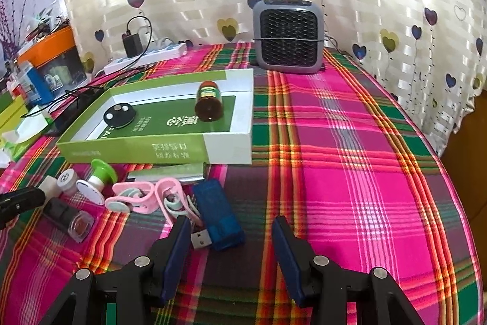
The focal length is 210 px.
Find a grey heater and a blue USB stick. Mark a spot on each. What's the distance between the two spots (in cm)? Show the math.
Grey heater: pixel (288, 27), depth ≈ 26.5 cm
Blue USB stick: pixel (226, 233), depth ≈ 12.8 cm
Gap in the image plane ≈ 27.9 cm
Depth gap = 26.5 − 12.8 = 13.7 cm
Distance = √(gap in the image plane² + depth gap²) = √(27.9² + 13.7²) = 31.1 cm
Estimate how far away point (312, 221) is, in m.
0.14
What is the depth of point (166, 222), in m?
0.15
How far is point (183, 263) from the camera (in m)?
0.09
